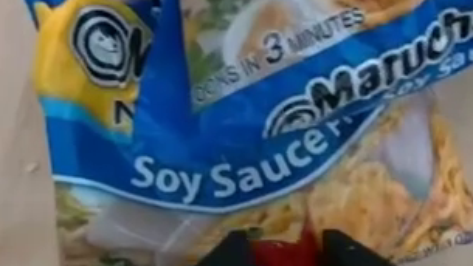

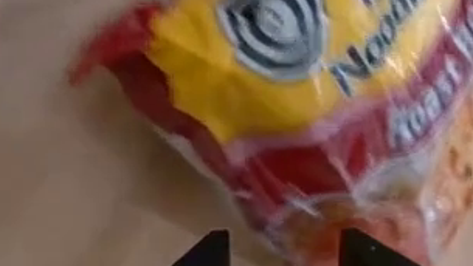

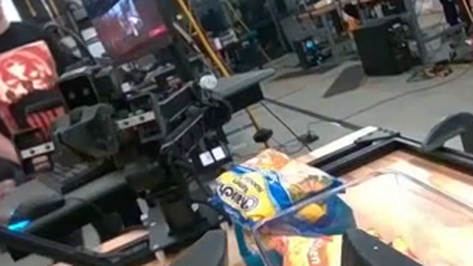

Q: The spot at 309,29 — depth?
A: ~219.3 inches
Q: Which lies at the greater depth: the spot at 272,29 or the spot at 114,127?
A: The spot at 272,29
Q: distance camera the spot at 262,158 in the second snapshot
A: ~4.1 inches
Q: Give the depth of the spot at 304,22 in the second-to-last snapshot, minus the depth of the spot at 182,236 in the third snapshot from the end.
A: -1.2 inches
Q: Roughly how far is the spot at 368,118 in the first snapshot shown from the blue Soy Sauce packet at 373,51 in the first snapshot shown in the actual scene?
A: ~1.3 inches
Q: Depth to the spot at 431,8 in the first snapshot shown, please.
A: ~4.0 inches
